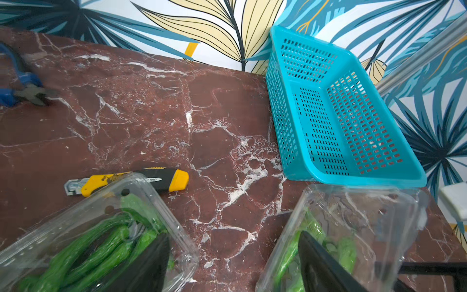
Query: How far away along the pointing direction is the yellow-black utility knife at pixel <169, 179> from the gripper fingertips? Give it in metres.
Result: 0.133 m
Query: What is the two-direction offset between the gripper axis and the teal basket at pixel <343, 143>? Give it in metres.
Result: Right: 0.284 m / down: 0.097 m
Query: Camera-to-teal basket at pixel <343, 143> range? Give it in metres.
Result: 0.421 m
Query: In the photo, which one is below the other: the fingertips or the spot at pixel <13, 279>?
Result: The spot at pixel <13, 279>
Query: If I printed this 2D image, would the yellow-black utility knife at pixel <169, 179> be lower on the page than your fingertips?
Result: No
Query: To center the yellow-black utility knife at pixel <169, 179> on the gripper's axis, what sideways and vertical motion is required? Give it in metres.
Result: Left: 0.094 m / down: 0.064 m
